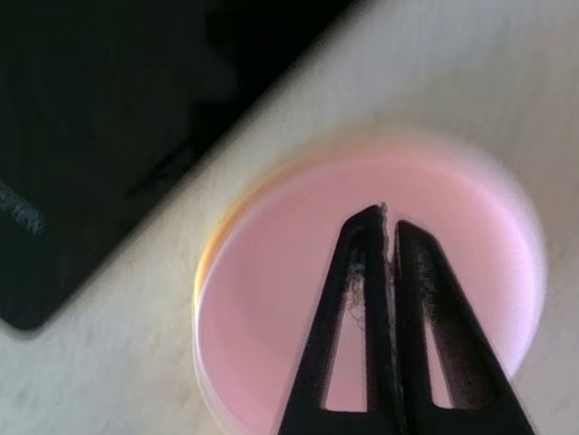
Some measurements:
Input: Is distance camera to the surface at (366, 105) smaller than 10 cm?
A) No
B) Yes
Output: A)
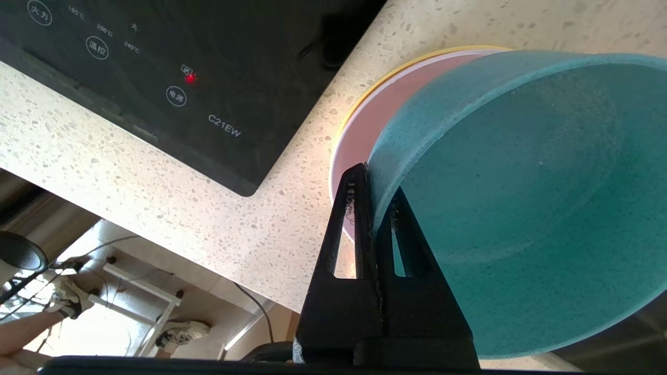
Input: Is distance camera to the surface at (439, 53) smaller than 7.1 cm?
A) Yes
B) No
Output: B)
